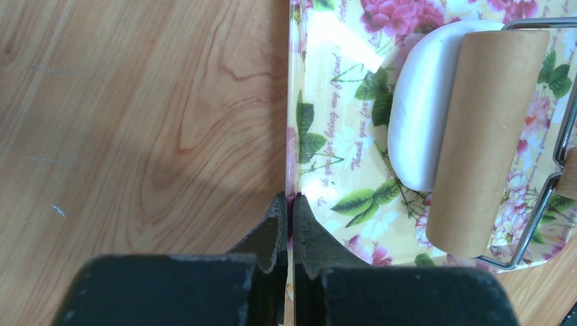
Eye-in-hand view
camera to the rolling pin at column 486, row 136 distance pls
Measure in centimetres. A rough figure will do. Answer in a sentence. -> In this image, the depth of the rolling pin at column 486, row 136 is roughly 13 centimetres.
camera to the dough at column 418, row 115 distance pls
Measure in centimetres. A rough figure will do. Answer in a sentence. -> In this image, the depth of the dough at column 418, row 115 is roughly 14 centimetres.
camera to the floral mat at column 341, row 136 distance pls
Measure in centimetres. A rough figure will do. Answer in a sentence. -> In this image, the depth of the floral mat at column 341, row 136 is roughly 15 centimetres.
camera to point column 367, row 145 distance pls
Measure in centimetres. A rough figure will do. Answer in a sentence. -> In this image, the depth of point column 367, row 145 is roughly 15 centimetres.
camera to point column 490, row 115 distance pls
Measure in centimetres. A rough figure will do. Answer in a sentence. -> In this image, the depth of point column 490, row 115 is roughly 12 centimetres.
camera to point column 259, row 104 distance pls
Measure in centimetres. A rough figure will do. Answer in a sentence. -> In this image, the depth of point column 259, row 104 is roughly 13 centimetres.
